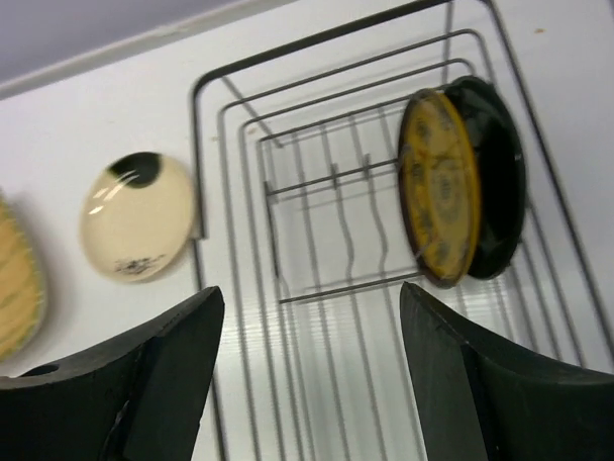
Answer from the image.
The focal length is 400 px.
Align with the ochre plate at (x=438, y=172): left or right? Right.
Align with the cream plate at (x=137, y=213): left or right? Left.
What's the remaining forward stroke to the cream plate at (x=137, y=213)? Approximately 24.2 cm.
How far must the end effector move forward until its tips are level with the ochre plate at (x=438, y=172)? Approximately 15.9 cm.
